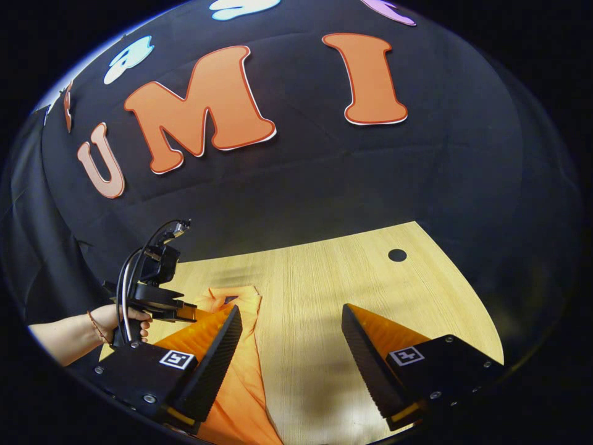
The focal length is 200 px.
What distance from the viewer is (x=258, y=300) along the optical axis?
446mm

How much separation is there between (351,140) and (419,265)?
1.247 ft

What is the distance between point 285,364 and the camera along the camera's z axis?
28.1 centimetres

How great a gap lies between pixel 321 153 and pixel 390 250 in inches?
13.55

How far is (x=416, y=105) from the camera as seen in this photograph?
12.75 inches

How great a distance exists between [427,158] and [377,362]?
1.777ft

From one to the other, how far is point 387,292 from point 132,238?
2.877 ft

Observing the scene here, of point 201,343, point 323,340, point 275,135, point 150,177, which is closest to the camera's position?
point 201,343

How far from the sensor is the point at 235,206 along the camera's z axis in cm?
51.8

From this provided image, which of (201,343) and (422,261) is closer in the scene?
(201,343)

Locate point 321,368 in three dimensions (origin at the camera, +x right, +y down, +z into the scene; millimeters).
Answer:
(50, 296, 262)

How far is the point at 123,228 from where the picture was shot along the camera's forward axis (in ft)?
1.793

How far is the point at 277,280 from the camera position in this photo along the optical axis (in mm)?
510

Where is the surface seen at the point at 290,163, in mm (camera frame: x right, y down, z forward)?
(-12, -154, 438)

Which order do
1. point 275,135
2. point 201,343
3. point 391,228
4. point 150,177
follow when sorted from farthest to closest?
point 391,228 > point 150,177 > point 275,135 > point 201,343

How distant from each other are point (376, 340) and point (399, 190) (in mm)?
507

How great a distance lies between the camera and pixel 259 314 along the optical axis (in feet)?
1.354

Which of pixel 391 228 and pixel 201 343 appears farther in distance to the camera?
pixel 391 228

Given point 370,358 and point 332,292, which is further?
point 332,292

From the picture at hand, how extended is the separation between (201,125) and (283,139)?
0.627 ft

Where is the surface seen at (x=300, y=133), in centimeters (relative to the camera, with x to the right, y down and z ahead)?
(1.1, -21.6, 38.8)

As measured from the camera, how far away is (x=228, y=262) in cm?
62.6

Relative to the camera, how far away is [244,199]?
504 millimetres
